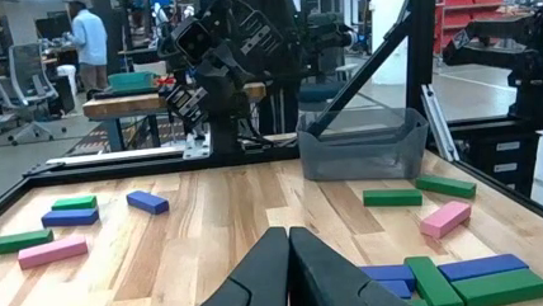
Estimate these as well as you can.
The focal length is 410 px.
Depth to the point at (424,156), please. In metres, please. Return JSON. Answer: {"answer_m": 0.723}
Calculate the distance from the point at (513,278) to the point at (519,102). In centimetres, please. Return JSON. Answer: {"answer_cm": 58.1}
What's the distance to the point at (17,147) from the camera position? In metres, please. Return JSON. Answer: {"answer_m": 4.312}
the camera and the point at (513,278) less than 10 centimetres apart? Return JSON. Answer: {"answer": false}
